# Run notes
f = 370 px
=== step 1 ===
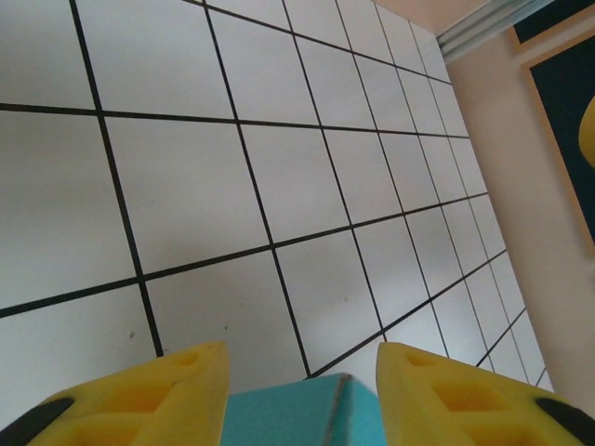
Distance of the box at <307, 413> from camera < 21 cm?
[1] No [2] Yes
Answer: 2
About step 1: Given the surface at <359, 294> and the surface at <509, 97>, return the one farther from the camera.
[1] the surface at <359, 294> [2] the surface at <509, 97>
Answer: 2
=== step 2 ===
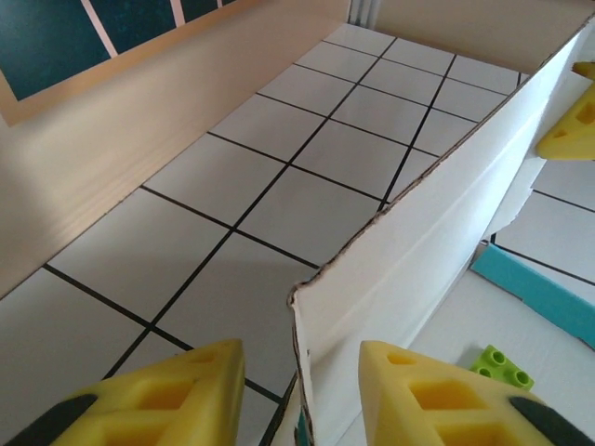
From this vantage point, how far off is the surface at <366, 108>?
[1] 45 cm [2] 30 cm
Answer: 1
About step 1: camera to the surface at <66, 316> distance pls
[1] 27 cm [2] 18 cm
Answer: 2
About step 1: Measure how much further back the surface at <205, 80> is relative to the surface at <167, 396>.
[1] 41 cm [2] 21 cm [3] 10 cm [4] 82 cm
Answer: 2
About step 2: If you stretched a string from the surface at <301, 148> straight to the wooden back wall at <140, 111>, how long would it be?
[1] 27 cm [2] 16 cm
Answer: 2
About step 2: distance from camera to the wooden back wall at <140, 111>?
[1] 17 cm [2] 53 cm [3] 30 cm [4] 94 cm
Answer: 3
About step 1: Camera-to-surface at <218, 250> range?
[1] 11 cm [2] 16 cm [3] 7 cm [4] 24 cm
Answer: 4
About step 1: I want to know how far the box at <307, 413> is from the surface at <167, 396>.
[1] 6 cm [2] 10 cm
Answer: 1
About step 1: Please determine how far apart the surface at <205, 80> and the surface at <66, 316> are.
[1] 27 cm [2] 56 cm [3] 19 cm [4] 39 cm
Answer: 3
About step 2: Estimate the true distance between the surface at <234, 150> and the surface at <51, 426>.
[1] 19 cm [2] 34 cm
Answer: 2
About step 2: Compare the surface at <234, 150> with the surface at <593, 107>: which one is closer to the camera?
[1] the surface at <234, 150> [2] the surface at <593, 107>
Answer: 2
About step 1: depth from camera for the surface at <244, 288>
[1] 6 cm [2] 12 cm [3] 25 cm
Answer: 3
